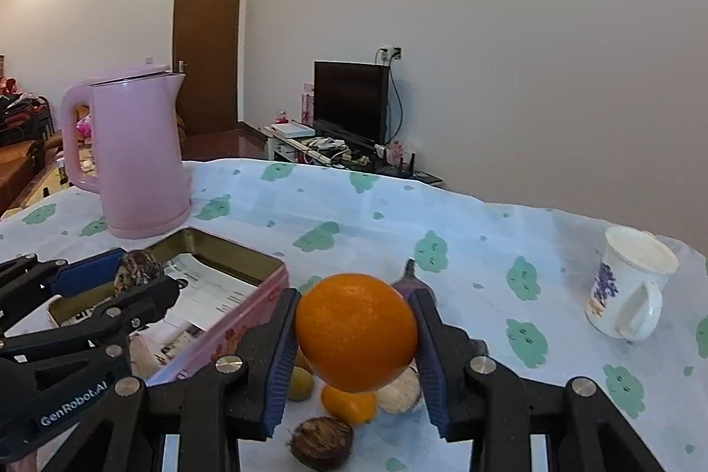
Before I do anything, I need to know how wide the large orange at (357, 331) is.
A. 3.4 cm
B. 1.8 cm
A. 3.4 cm
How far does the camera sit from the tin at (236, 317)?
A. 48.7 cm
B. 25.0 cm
B. 25.0 cm
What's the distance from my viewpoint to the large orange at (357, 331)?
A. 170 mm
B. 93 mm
B. 93 mm
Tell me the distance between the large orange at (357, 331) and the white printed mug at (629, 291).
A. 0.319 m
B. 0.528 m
A. 0.319 m
